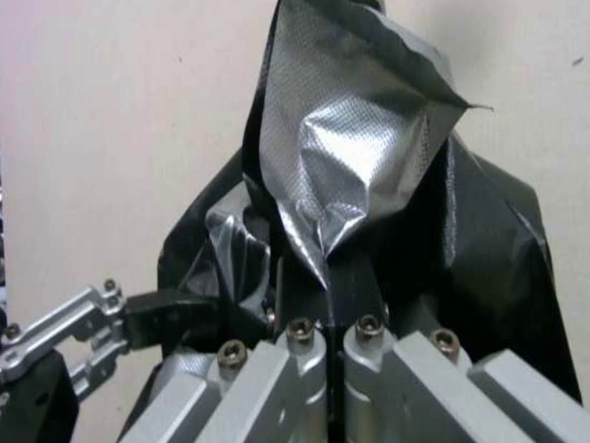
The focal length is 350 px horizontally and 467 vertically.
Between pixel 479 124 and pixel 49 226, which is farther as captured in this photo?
pixel 49 226

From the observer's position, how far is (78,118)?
0.447 metres

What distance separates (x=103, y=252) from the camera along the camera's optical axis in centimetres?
43.1

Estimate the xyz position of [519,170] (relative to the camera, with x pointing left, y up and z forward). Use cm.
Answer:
(-14.4, 2.5, 22.2)

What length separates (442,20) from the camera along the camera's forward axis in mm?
238

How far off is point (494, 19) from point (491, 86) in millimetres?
33

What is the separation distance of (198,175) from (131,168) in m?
0.107

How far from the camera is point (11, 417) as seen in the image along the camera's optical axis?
12.8 cm

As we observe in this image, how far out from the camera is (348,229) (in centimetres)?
12.1

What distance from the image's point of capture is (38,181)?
500 millimetres

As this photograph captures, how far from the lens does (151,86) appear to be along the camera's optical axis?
38.0 centimetres

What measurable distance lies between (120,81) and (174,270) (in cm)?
25.5

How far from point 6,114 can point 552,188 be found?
2.313 feet

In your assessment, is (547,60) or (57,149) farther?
(57,149)

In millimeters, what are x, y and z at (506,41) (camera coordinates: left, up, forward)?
(-136, 87, 221)

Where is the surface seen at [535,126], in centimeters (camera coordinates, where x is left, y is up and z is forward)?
(-15.1, 4.5, 21.6)

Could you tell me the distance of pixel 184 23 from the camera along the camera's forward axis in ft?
1.156

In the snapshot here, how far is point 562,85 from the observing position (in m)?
0.209

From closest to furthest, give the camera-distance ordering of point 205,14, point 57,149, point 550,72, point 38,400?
point 38,400 < point 550,72 < point 205,14 < point 57,149

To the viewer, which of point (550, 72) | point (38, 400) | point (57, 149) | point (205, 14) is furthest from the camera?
point (57, 149)

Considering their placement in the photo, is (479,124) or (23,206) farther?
(23,206)

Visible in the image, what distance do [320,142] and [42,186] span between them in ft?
1.732
